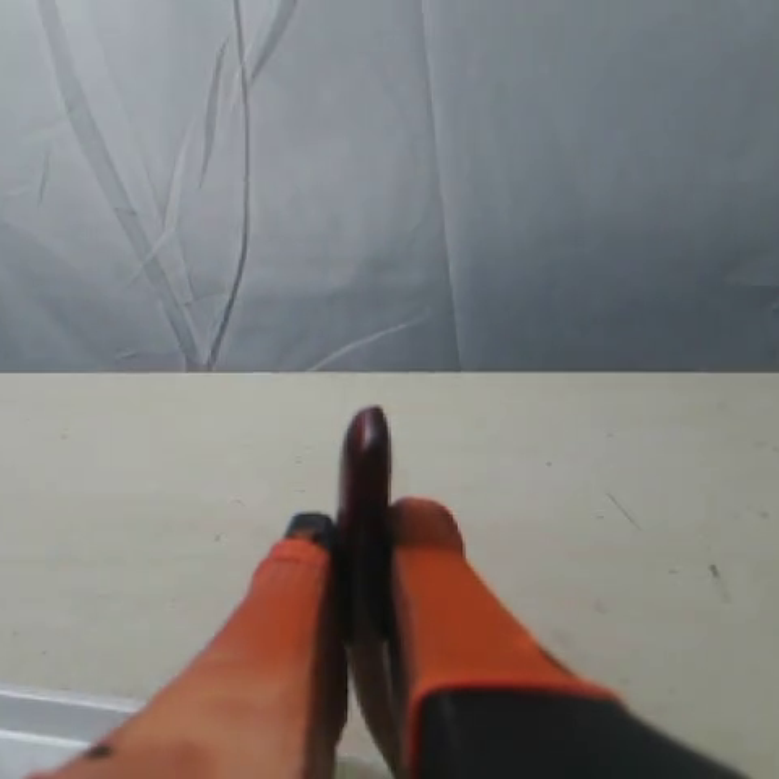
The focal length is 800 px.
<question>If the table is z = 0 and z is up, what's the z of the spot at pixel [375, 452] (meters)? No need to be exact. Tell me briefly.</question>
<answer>It's 0.23 m up.</answer>
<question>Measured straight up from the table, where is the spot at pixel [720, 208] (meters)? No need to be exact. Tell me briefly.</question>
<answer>Its height is 0.07 m.</answer>
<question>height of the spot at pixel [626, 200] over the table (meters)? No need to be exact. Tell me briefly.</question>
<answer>It's 0.08 m up.</answer>
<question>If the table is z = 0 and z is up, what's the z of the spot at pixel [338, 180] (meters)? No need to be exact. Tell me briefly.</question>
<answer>Its height is 0.11 m.</answer>
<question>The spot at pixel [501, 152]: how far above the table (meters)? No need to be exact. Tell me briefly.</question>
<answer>Its height is 0.12 m.</answer>
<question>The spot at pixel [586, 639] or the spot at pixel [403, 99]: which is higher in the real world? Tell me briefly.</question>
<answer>It's the spot at pixel [403, 99].</answer>
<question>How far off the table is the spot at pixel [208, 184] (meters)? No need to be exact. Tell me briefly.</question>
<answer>Its height is 0.11 m.</answer>
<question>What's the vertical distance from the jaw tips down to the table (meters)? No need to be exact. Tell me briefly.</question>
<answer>The tips are 0.20 m up.</answer>
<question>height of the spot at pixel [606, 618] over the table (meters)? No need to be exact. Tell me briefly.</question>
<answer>Its height is 0.00 m.</answer>
